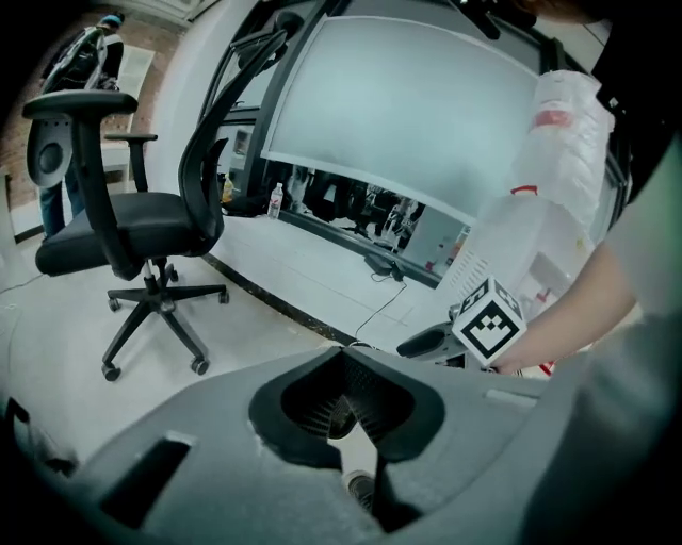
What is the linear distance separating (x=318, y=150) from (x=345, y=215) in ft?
1.444

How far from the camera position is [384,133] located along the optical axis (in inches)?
27.52

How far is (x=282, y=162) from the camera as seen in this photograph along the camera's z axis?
3.140 feet

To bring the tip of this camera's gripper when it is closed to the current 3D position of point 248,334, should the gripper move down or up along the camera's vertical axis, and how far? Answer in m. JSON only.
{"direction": "down", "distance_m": 0.254}

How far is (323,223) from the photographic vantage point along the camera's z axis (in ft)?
3.463

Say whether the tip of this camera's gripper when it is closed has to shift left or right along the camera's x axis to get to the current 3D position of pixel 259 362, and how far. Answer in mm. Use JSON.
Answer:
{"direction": "left", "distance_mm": 347}

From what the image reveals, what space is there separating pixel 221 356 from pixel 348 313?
580mm

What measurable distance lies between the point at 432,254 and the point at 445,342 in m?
0.895

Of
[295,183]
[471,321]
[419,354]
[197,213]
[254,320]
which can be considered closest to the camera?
[471,321]

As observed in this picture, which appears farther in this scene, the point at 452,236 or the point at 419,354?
the point at 452,236

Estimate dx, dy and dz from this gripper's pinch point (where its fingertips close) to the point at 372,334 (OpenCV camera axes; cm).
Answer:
(13.7, 25.1, 59.7)

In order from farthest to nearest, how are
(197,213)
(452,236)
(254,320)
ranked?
(452,236) > (254,320) > (197,213)

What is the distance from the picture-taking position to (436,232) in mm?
889

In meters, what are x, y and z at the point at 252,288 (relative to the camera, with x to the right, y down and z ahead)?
(-0.516, 0.115, 0.861)

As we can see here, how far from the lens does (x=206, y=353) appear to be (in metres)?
0.498

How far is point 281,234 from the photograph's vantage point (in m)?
0.793

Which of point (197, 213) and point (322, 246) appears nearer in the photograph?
point (197, 213)

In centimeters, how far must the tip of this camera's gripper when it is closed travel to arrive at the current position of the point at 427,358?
16.5

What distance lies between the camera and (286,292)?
30.74 inches

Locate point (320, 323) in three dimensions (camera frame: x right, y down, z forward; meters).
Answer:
(-0.105, 0.270, 0.779)

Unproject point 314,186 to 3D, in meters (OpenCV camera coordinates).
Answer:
(-0.172, -0.545, 0.984)

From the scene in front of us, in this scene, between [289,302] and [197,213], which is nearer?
[197,213]

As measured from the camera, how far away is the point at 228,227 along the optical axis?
0.769 metres

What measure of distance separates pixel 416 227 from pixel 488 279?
2.727 feet

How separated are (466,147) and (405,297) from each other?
2.773ft

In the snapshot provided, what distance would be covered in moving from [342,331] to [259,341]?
39.4cm

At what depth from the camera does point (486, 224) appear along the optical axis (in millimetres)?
360
